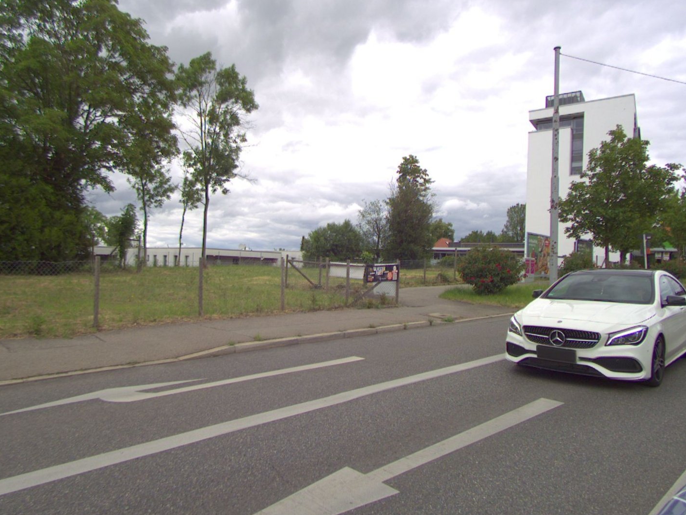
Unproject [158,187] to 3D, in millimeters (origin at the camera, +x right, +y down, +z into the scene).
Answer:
(-14685, -5340, 37238)

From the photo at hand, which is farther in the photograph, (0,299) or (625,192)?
(625,192)

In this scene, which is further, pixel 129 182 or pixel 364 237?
pixel 364 237

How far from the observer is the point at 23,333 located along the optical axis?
25.4ft

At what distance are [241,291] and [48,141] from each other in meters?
14.0

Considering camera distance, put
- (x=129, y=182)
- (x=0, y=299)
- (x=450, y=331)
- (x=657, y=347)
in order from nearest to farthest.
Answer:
(x=657, y=347), (x=450, y=331), (x=0, y=299), (x=129, y=182)

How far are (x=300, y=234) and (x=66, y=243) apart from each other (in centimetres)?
3424

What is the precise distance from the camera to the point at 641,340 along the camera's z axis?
604cm

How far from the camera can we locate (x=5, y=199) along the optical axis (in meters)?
19.9

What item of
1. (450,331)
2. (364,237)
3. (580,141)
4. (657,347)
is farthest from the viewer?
(580,141)

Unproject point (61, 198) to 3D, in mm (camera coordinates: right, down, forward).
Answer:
(-14267, -2885, 23279)

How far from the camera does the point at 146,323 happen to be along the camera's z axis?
9163 mm

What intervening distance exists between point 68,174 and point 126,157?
437 centimetres

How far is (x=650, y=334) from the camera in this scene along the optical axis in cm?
596

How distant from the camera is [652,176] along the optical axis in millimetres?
25778

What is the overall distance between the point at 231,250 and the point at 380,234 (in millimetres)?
19062

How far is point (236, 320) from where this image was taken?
10.2 metres

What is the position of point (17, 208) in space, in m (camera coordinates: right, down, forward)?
(-14.41, -2.06, 20.15)

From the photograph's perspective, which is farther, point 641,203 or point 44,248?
point 641,203

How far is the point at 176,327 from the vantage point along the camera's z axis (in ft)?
29.9

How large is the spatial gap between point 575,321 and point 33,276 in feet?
69.6

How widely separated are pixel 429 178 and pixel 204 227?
140 feet

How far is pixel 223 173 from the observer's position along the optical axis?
30.6 metres
